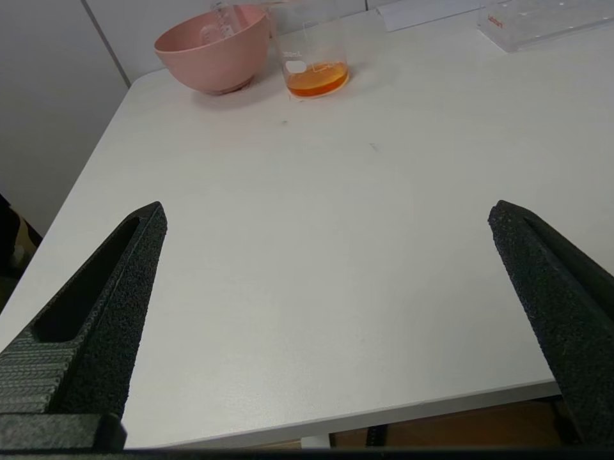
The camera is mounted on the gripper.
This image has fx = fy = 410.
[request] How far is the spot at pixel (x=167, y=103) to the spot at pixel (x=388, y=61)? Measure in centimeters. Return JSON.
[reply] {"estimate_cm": 28.0}
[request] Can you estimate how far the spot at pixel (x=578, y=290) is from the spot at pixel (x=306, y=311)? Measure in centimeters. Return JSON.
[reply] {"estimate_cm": 18.9}
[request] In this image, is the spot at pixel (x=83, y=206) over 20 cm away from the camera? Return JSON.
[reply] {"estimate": true}
